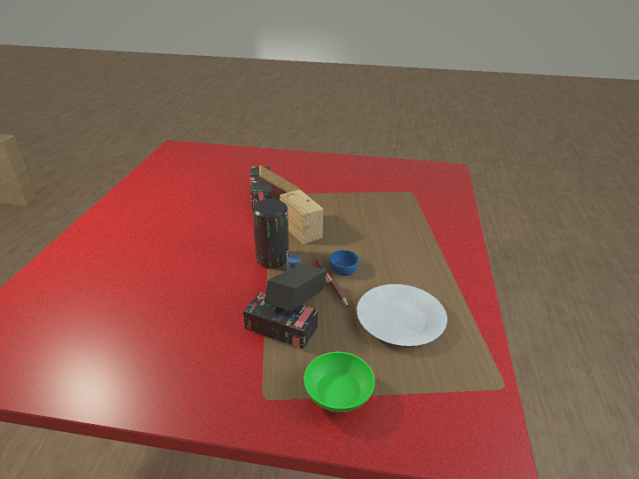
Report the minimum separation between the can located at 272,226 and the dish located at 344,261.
8 cm
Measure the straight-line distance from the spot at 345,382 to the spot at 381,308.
18 cm
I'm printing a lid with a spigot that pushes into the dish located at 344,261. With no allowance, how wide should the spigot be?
5 cm
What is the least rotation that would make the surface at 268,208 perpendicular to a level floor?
90°
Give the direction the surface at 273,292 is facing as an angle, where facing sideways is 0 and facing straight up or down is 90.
23°
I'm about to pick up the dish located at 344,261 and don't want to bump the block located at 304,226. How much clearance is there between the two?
9 cm
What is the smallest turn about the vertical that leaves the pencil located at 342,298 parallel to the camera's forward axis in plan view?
23°
